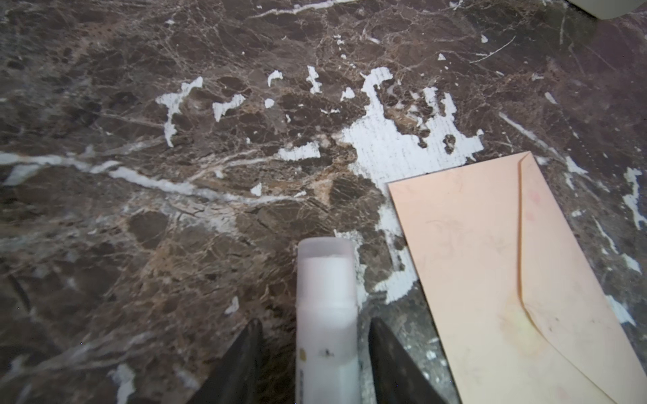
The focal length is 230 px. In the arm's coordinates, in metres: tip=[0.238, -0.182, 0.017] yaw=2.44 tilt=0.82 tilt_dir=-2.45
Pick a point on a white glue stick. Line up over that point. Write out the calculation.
White glue stick: pixel (327, 289)
Where the gripper would land: (313, 332)
Error right in the picture ≈ 0.002 m
Error up in the picture ≈ 0.016 m
Picture right, in the arm's axes = (cos(yaw), sin(yaw)) = (cos(2.44), sin(2.44)) = (-0.764, 0.645)
Picture up, in the arm's axes = (-sin(yaw), cos(yaw)) = (-0.645, -0.764)
Move = error right · picture right + error up · picture up = 0.002 · (-0.764, 0.645) + 0.016 · (-0.645, -0.764) = (-0.012, -0.011) m
Goal = tip + move = (0.238, -0.182) + (-0.012, -0.011) = (0.226, -0.193) m
Length of the move = √((-0.012)² + (-0.011)²) = 0.016 m
Lined up to begin with (within 0.02 m)? 0.016 < 0.02, so yes
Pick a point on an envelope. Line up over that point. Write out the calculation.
Envelope: pixel (533, 338)
Where the gripper would land: (313, 332)
Error right in the picture ≈ 0.118 m
Error up in the picture ≈ -0.008 m
Picture right, in the arm's axes = (cos(yaw), sin(yaw)) = (cos(2.44), sin(2.44)) = (-0.764, 0.645)
Picture up, in the arm's axes = (-sin(yaw), cos(yaw)) = (-0.645, -0.764)
Move = error right · picture right + error up · picture up = 0.118 · (-0.764, 0.645) + (-0.008) · (-0.645, -0.764) = (-0.085, 0.082) m
Goal = tip + move = (0.238, -0.182) + (-0.085, 0.082) = (0.153, -0.100) m
Length of the move = √((-0.085)² + 0.082²) = 0.118 m
Lined up to begin with (within 0.02 m)? 0.118 ≥ 0.02, so no
